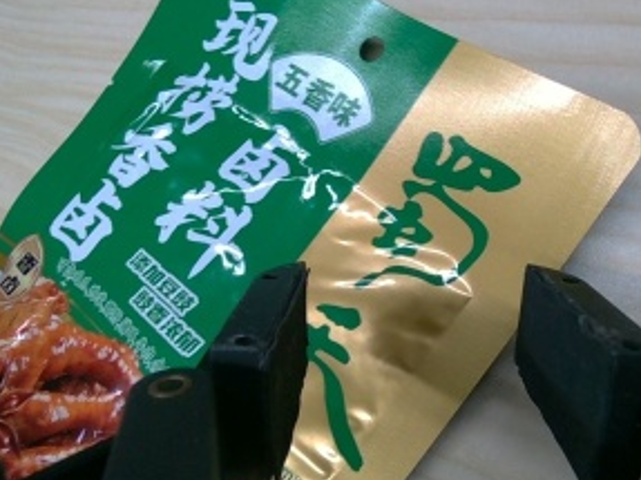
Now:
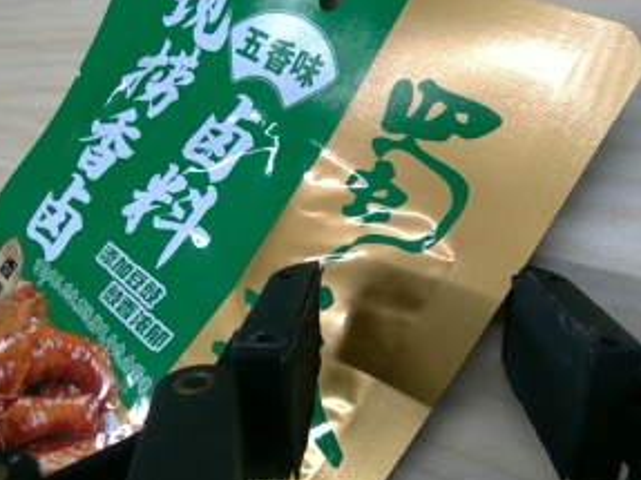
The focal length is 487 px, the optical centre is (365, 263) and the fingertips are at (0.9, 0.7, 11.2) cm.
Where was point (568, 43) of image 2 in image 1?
[580, 123]
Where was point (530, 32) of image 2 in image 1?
[548, 109]
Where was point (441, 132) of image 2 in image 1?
[466, 183]
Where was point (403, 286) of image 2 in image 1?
[425, 314]
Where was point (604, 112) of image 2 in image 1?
[607, 184]
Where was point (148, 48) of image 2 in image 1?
[186, 68]
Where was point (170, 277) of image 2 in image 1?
[203, 288]
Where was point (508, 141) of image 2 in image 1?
[525, 198]
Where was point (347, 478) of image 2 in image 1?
out of view
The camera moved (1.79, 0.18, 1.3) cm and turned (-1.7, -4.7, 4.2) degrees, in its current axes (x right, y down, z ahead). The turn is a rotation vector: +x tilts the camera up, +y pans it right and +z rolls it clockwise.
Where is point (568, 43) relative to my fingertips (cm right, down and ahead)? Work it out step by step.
In image 1: (580, 123)
Lens distortion: small
Without the rotation = (580, 123) rotated by (1.7, 4.7, -4.2) degrees = (620, 83)
Parallax in x = 620 − 568 = 52 px
Pixels from centre = 620 − 365 = 255 px
Depth = (focal length × move right − pixels from centre × move ahead) ÷ parallax = (487 × 1.79 − 255 × 1.3) ÷ 52 = (871.73 − 331.5) ÷ 52 = 540.23 ÷ 52 = 10.4 cm
Right of the camera = (x − centre x) × depth ÷ focal length = (568 − 365) × 10.4 ÷ 487 = 4.3 cm
Down from the camera = (y − centre y) × depth ÷ focal length = (43 − 263) × 10.4 ÷ 487 = -4.7 cm
Offset = (right, down, depth) − fingertips = (4.3, -4.7, 10.4) − (0.9, 0.7, 11.2) = (3.4, -5.4, -0.8) cm
Would closing now pinch that exact spot? no
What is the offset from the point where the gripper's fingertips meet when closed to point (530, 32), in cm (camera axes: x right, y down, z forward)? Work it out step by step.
In image 1: (548, 109)
Lens distortion: small
Without the rotation = (548, 109) rotated by (1.7, 4.7, -4.2) degrees = (584, 72)
Parallax in x = 584 − 530 = 54 px
Pixels from centre = 584 − 365 = 219 px
Depth = (focal length × move right − pixels from centre × move ahead) ÷ parallax = (487 × 1.79 − 219 × 1.3) ÷ 54 = (871.73 − 284.7) ÷ 54 = 587.03 ÷ 54 = 10.9 cm
Right of the camera = (x − centre x) × depth ÷ focal length = (530 − 365) × 10.9 ÷ 487 = 3.7 cm
Down from the camera = (y − centre y) × depth ÷ focal length = (32 − 263) × 10.9 ÷ 487 = -5.2 cm
Offset = (right, down, depth) − fingertips = (3.7, -5.2, 10.9) − (0.9, 0.7, 11.2) = (2.8, -5.9, -0.3) cm
Would closing now pinch that exact spot? no
